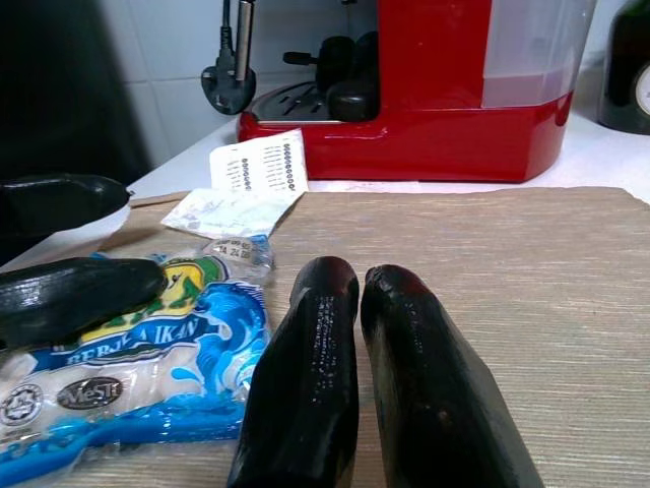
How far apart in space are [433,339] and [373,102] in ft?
0.869

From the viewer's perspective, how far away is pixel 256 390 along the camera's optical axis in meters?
0.064

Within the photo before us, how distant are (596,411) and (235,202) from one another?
0.741 ft

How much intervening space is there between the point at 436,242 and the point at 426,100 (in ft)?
0.361

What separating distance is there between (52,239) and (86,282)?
0.151m

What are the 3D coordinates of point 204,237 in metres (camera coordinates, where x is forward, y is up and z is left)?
(0.248, 0.000, 0.073)

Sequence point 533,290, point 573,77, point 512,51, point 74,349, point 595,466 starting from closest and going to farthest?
point 595,466 < point 74,349 < point 533,290 < point 512,51 < point 573,77

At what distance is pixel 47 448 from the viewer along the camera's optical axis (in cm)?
12.1

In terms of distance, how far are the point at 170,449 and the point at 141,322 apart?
0.049m

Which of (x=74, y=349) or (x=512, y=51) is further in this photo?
(x=512, y=51)

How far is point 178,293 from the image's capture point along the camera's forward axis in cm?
16.5

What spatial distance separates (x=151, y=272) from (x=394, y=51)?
208 mm

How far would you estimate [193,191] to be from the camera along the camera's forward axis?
0.978 feet

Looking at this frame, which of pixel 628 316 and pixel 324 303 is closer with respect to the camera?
pixel 324 303

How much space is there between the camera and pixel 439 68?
0.266 m

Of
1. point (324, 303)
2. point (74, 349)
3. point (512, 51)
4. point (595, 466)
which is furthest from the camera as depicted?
point (512, 51)

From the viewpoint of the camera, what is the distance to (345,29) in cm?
47.5

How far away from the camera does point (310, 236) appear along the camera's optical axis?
243 millimetres

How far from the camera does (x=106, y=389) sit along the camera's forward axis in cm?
13.3

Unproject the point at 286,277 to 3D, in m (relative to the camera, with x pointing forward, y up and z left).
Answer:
(0.208, -0.020, 0.019)

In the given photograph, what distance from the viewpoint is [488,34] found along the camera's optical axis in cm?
25.0

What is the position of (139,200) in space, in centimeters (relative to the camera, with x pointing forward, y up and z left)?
(30.4, 2.8, 13.9)

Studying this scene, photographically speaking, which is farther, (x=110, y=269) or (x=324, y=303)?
(x=110, y=269)
